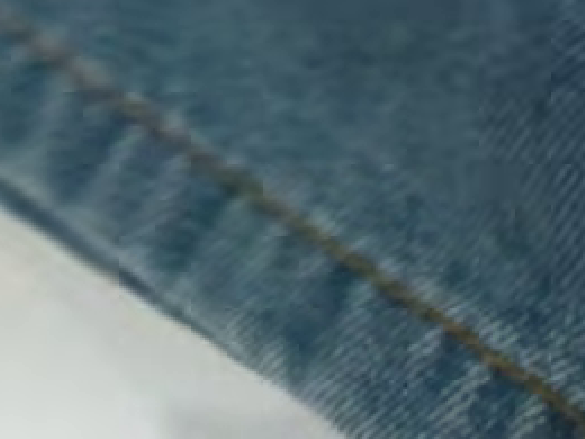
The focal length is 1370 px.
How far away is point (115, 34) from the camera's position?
0.16 m

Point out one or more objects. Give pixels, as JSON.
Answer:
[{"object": "pants", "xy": [217, 214]}]

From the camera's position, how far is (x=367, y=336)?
14.5 centimetres

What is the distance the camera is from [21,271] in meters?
0.19

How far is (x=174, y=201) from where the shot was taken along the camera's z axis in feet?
0.51

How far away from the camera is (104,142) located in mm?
161
